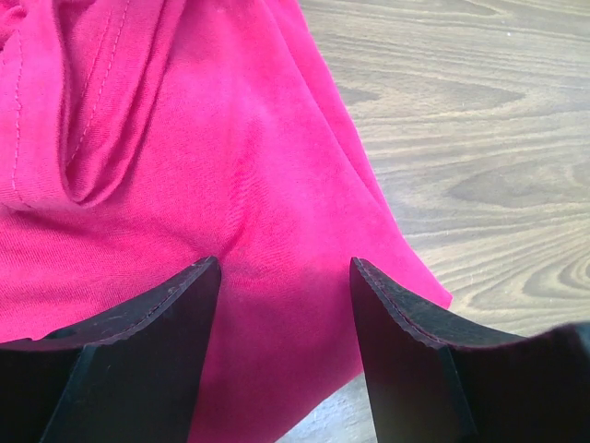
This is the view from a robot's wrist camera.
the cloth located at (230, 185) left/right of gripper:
left
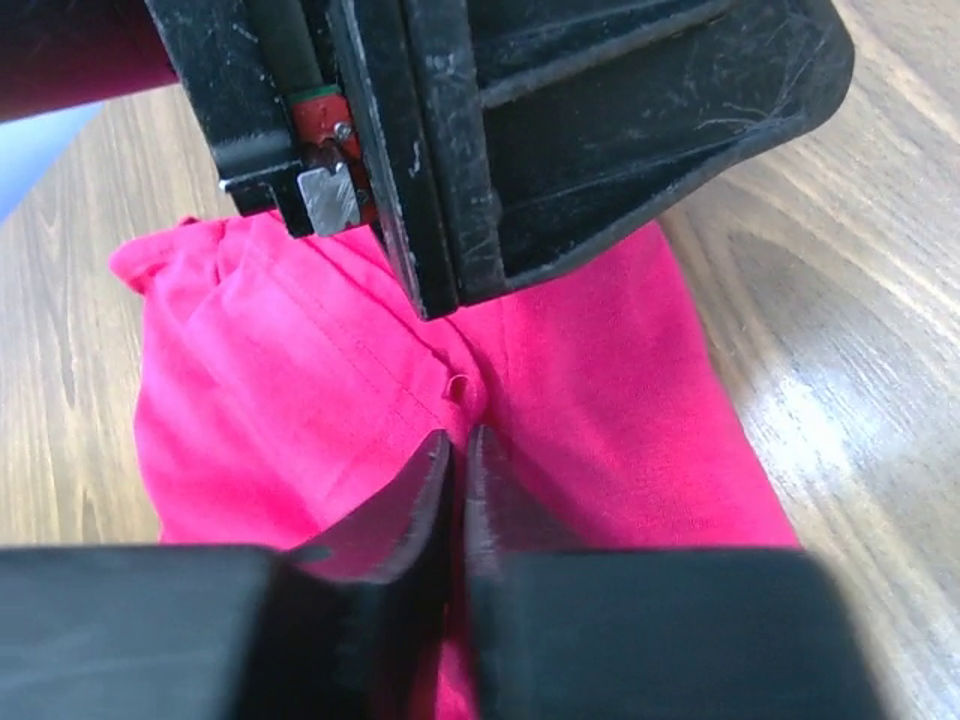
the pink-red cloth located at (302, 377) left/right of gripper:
left
